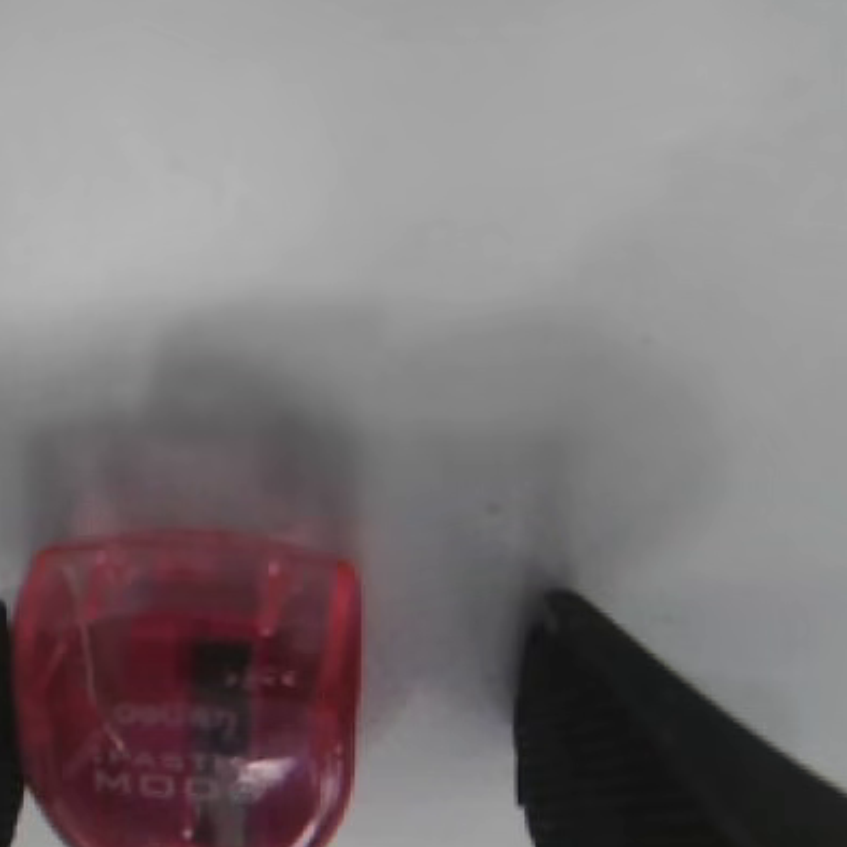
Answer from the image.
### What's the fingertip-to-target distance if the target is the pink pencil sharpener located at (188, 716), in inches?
approx 0.7 inches

